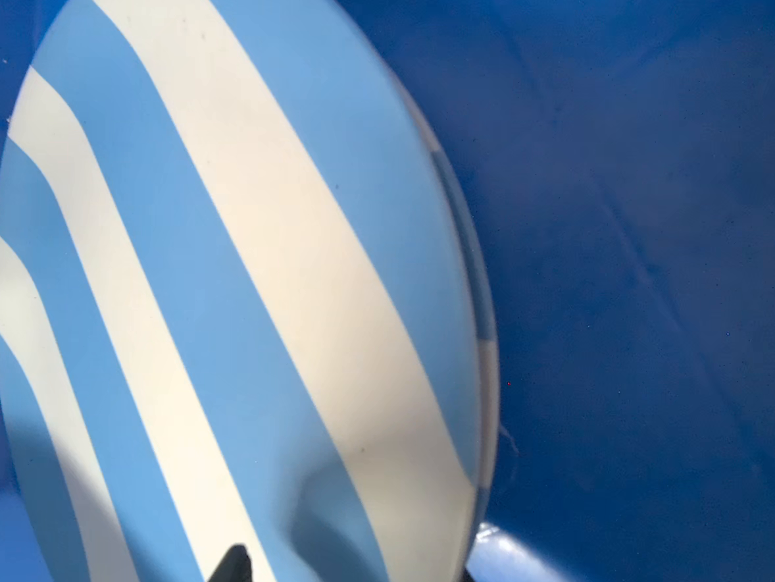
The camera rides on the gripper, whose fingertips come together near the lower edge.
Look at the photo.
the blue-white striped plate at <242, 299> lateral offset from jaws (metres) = left by 0.021
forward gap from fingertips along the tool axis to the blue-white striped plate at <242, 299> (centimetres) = 3.4
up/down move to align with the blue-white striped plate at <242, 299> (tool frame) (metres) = up by 0.044
